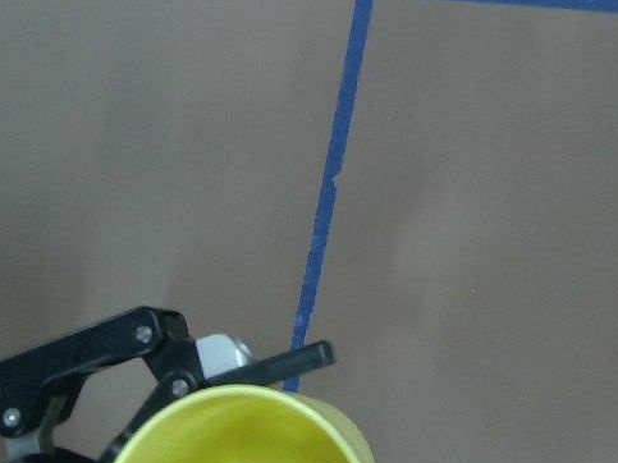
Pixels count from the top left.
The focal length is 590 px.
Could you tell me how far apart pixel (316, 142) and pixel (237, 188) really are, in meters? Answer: Best guess: 0.058 m.
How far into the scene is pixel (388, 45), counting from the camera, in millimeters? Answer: Roughly 301 mm.
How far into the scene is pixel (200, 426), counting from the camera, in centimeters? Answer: 19.2 cm from the camera.
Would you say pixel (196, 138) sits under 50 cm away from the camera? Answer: Yes.
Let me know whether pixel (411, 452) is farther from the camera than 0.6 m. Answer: No.
